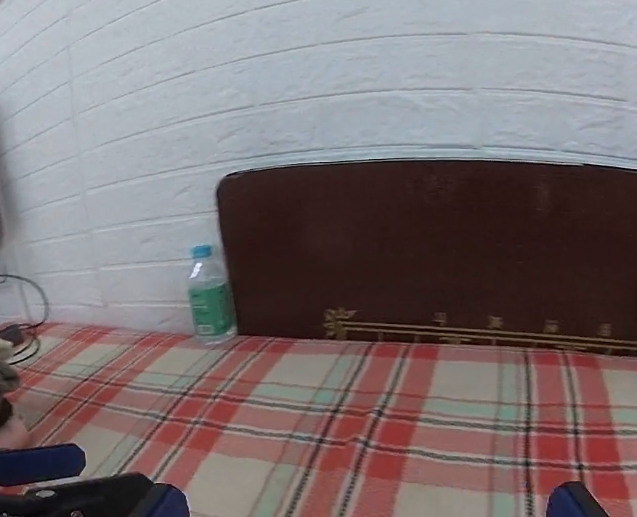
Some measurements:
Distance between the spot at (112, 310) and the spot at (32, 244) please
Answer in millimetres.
298 millimetres
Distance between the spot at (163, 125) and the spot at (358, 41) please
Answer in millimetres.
344 millimetres
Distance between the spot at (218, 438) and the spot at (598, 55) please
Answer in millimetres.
651 millimetres
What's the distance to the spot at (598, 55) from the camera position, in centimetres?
45.8 centimetres
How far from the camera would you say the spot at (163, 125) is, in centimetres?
70.7 centimetres
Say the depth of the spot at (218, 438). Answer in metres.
0.437 metres
